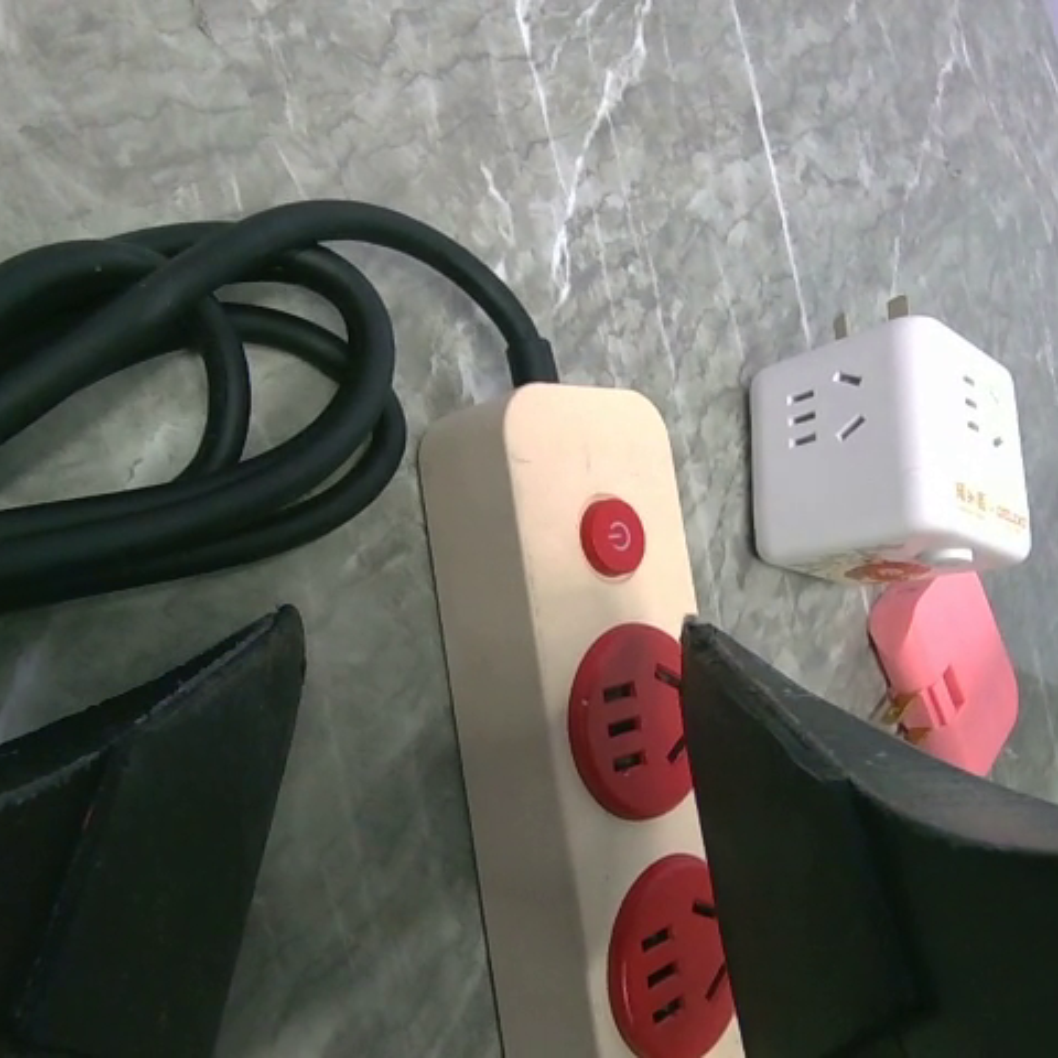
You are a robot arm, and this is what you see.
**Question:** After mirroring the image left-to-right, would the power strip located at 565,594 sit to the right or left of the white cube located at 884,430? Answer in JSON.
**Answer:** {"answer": "right"}

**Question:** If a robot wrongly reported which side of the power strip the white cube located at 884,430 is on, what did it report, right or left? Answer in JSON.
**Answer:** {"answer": "left"}

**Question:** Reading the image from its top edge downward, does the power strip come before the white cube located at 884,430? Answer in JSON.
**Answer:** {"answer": "no"}

